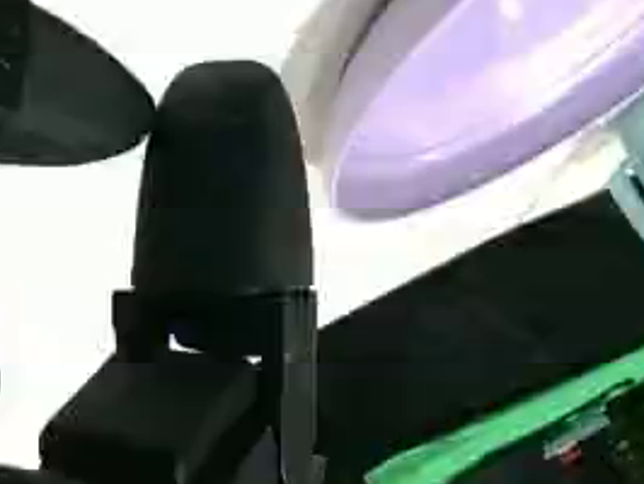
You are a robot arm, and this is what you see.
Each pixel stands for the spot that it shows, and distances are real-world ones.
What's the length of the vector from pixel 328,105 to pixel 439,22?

67 millimeters

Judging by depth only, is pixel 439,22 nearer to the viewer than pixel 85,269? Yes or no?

yes

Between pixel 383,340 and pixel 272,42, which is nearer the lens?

pixel 272,42

